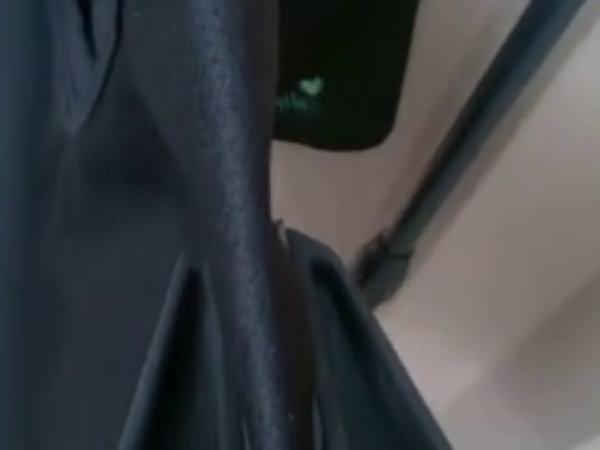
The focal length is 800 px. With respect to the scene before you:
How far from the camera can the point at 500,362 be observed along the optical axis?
87.8cm

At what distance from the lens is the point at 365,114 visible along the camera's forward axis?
82.2cm

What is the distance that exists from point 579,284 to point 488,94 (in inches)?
14.98

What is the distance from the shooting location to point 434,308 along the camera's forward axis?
2.924ft

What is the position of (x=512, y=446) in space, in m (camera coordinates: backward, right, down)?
(-0.906, 0.235, 0.248)

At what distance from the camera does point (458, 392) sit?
0.944 meters

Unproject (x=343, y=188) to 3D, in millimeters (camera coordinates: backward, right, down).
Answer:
(-941, 47, -41)

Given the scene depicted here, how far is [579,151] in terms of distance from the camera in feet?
2.271

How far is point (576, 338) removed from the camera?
0.791 metres

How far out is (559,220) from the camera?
74.2 cm

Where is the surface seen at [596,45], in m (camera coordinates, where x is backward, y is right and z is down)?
(-0.644, 0.220, -0.134)

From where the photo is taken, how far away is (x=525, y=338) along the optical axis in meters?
0.843

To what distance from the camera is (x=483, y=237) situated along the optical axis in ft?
2.621
